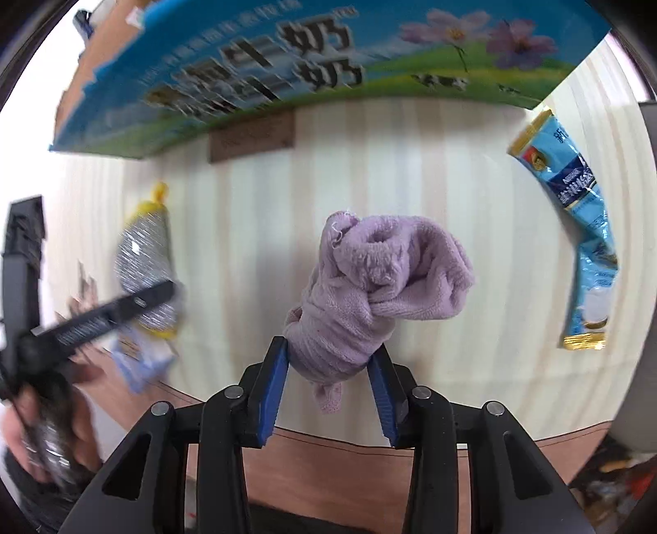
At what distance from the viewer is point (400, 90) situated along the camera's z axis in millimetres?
109

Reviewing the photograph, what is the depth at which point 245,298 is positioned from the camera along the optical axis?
0.169 metres

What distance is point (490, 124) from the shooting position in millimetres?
106

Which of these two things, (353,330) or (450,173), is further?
(450,173)

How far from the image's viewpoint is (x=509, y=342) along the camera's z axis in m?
0.126

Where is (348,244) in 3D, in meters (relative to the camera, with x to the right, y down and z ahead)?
(0.007, -0.011, 0.083)

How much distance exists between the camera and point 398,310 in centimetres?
8.1

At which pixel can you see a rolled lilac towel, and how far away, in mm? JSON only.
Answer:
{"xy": [382, 279], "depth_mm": 79}

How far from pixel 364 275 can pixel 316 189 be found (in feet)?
0.267

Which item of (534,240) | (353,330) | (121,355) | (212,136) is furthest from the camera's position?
(121,355)

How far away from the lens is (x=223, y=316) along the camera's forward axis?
17.8 centimetres

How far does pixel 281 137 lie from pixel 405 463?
26.2 cm

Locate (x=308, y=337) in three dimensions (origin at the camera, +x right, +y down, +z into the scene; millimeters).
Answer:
(-7, 23, 99)

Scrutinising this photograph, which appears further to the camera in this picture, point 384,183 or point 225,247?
point 225,247

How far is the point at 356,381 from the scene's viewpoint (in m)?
0.158

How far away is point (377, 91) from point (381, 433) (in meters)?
0.229

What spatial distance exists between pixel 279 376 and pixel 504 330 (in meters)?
0.132

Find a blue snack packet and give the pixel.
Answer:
(597,229)

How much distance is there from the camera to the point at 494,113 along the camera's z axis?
10.3 cm
